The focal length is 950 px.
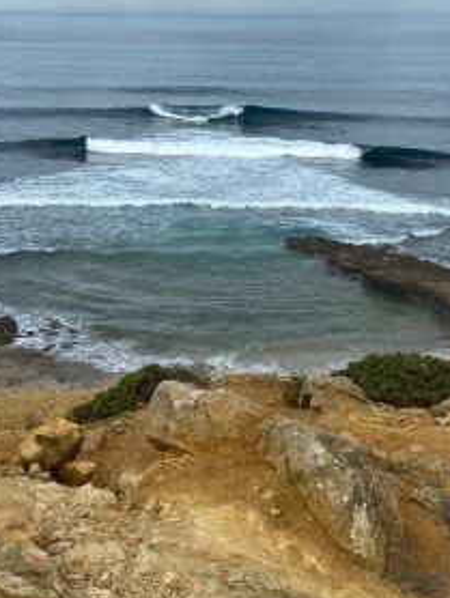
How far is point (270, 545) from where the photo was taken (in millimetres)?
7996

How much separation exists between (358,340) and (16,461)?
36.2 feet

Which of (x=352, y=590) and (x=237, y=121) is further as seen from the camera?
(x=237, y=121)

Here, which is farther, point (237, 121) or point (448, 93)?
point (448, 93)

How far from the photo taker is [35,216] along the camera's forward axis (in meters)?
28.8

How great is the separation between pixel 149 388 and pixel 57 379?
6.28 meters

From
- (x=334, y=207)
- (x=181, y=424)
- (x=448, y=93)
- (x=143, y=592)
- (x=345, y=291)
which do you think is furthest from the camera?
(x=448, y=93)

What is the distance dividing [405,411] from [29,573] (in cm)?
565

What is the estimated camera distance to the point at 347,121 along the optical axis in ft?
168

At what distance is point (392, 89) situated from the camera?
6473cm

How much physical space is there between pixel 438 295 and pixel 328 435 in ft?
48.1

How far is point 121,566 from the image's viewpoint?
7.69m

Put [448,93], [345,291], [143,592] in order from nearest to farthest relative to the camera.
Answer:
[143,592]
[345,291]
[448,93]

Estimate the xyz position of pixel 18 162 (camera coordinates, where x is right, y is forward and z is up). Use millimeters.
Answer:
(-8334, 37874, 5539)

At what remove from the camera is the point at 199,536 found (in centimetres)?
809

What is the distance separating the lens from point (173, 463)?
926 centimetres

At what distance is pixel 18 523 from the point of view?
8229 millimetres

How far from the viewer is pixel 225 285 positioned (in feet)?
75.0

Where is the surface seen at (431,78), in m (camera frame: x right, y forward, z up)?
(15.91, 71.67, 17.01)

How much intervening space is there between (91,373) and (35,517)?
9.48m

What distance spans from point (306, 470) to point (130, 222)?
2041 centimetres

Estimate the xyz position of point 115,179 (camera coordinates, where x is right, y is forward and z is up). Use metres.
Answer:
(-4.10, 35.09, 4.48)

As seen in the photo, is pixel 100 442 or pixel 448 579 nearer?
pixel 448 579
